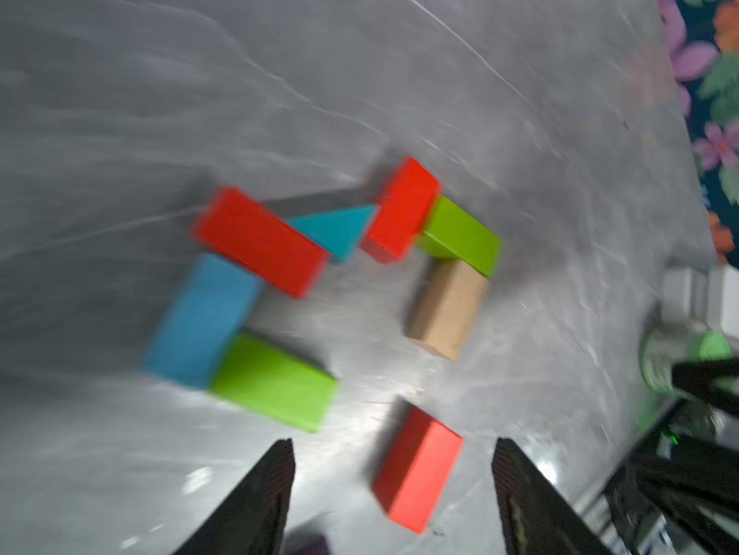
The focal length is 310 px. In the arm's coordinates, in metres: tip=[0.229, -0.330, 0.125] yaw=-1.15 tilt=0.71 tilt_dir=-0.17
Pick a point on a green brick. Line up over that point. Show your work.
Green brick: at (262, 378)
Where the gripper would land: (337, 390)
Offset right in the image ≈ -0.038 m
Offset up in the image ≈ 0.010 m
Image right, in the arm's axes = (cos(yaw), sin(yaw)) = (cos(-1.15), sin(-1.15)) = (0.408, -0.913)
Image up, in the arm's axes = (-sin(yaw), cos(yaw)) = (0.913, 0.408)
Move = offset right * image right + offset up * image up = -0.038 * (0.408, -0.913) + 0.010 * (0.913, 0.408) = (-0.006, 0.039) m
Target = tip + move = (0.229, -0.330) + (-0.006, 0.039) = (0.223, -0.291) m
Distance to move = sqrt((-0.006)^2 + 0.039^2) = 0.039 m
Already lined up (within 0.02 m)? 0.039 >= 0.02, so no
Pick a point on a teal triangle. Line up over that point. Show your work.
Teal triangle: at (336, 230)
Where the gripper would land: (337, 390)
Offset right in the image ≈ -0.004 m
Offset up in the image ≈ 0.085 m
Image right, in the arm's axes = (cos(yaw), sin(yaw)) = (cos(-1.15), sin(-1.15)) = (0.408, -0.913)
Image up, in the arm's axes = (-sin(yaw), cos(yaw)) = (0.913, 0.408)
Move = offset right * image right + offset up * image up = -0.004 * (0.408, -0.913) + 0.085 * (0.913, 0.408) = (0.076, 0.038) m
Target = tip + move = (0.229, -0.330) + (0.076, 0.038) = (0.305, -0.292) m
Distance to move = sqrt(0.076^2 + 0.038^2) = 0.085 m
Already lined up (within 0.02 m)? 0.085 >= 0.02, so no
